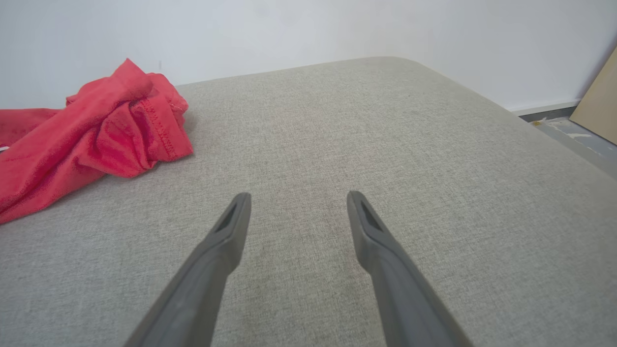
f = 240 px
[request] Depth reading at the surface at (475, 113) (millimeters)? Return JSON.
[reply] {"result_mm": 257}
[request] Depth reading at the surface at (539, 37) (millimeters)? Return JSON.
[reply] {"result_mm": 655}
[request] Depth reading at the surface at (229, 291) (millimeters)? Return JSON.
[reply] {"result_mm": 126}
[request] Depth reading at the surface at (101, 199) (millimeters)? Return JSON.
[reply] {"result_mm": 175}
